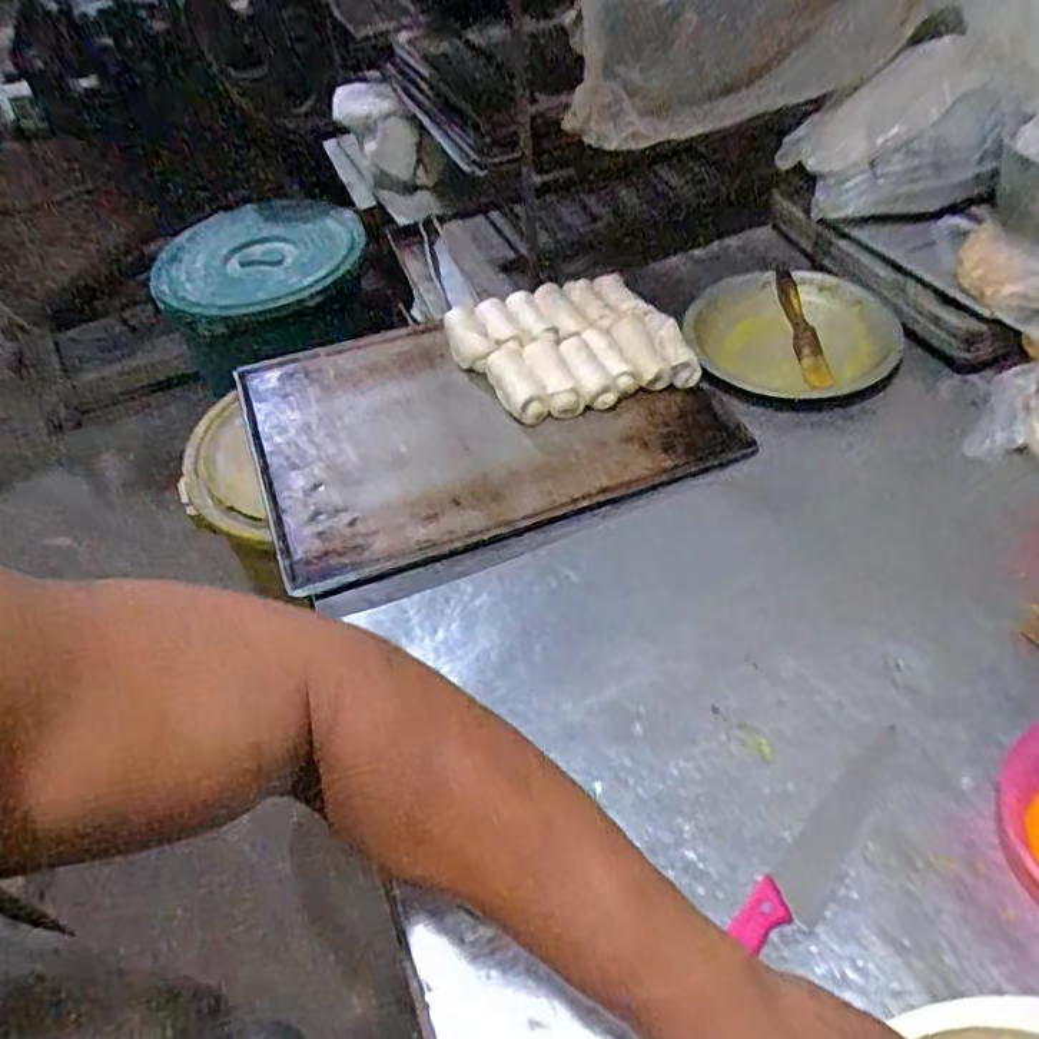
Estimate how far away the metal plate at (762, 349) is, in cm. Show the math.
Edges: (683, 333), (904, 334)
Real size ~ 23.8 cm
Size in pixels = sqrt((904 - 683)**2 + (334 - 333)**2) = 221 px
Focal length ~ 810 px
Depth = focal length * real size / size in pixels = 810 * 23.8 / 221 = 87.2 cm
